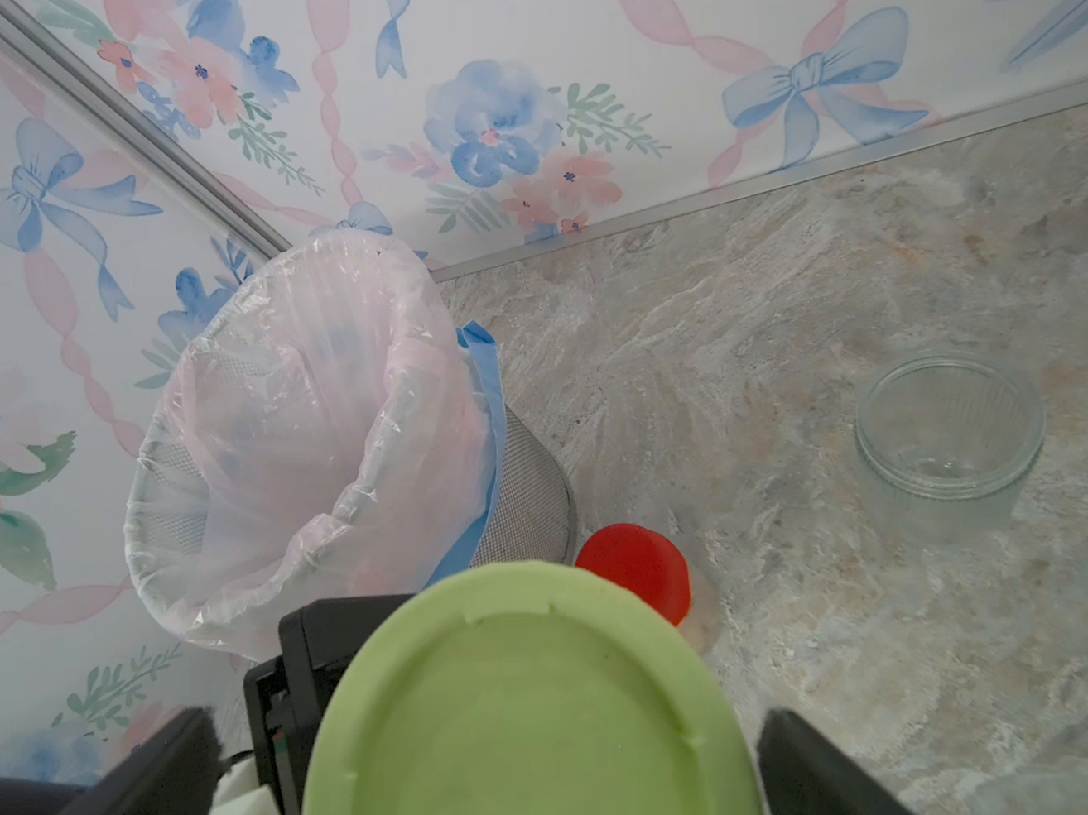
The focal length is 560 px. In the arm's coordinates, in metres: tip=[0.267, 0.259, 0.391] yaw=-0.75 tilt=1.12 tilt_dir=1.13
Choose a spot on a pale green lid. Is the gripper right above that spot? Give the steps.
Pale green lid: pixel (534, 749)
Going straight down, the gripper lands at: (508, 740)
Error right in the picture ≈ 0.004 m
Error up in the picture ≈ -0.001 m
Picture right, in the arm's axes = (cos(yaw), sin(yaw)) = (cos(-0.75), sin(-0.75)) = (0.732, -0.682)
Picture up, in the arm's axes = (-sin(yaw), cos(yaw)) = (0.682, 0.732)
Move = error right × picture right + error up × picture up = 0.004 × (0.732, -0.682) + (-0.001) × (0.682, 0.732) = (0.002, -0.003) m
Goal = tip + move = (0.267, 0.259) + (0.002, -0.003) = (0.269, 0.256) m
Length of the move = √(0.002² + (-0.003)²) = 0.004 m
Lined up (within 0.02 m)? 0.004 < 0.02, so yes
